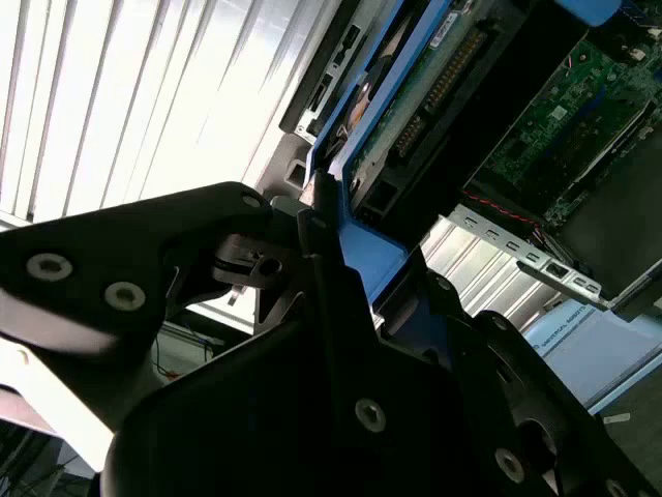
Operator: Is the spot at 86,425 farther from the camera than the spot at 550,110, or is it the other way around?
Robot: The spot at 550,110
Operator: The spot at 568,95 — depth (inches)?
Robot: About 11.7 inches
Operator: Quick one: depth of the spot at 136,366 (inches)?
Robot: About 2.7 inches
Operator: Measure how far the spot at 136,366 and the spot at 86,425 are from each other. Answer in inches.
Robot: About 0.4 inches
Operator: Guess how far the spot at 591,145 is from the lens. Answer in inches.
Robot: About 12.5 inches
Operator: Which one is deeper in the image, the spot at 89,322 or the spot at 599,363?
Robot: The spot at 599,363
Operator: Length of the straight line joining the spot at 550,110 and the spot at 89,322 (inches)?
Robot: About 13.2 inches
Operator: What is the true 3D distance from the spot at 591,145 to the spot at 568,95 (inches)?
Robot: About 1.9 inches
